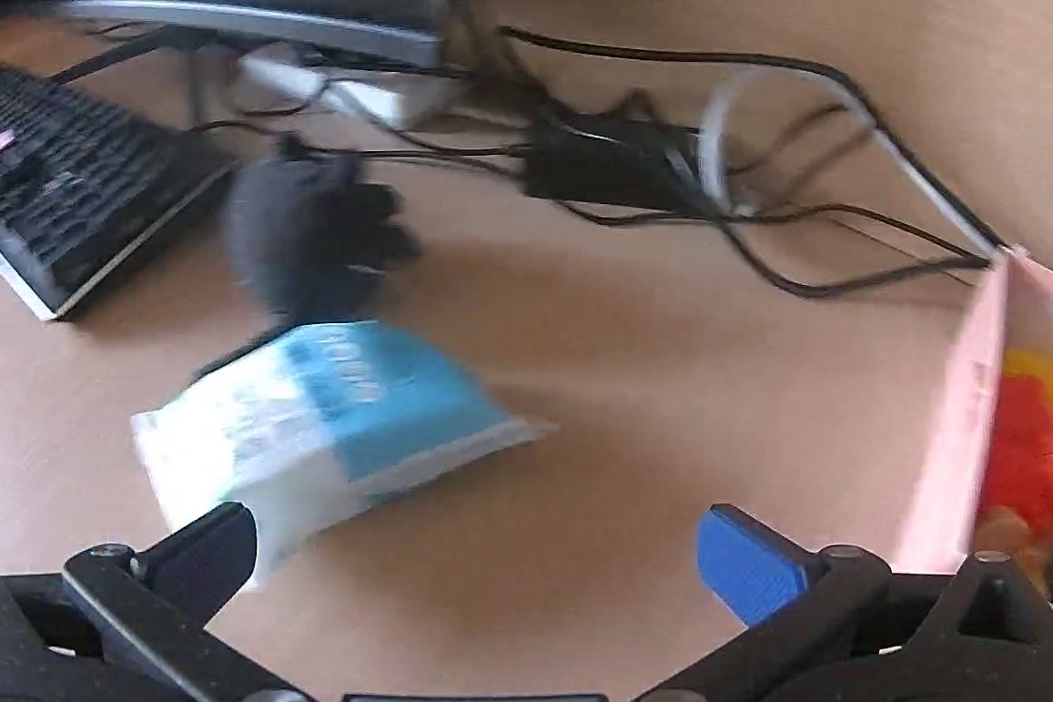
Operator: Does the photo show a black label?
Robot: no
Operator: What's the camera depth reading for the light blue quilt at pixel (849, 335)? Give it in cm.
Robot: not in view
Operator: At which pixel can you see a tissue pack, and how far away, in cm?
Robot: (319, 434), 21.0 cm
Operator: Point to a pink box, then give the depth in cm.
Robot: (975, 407), 19.8 cm
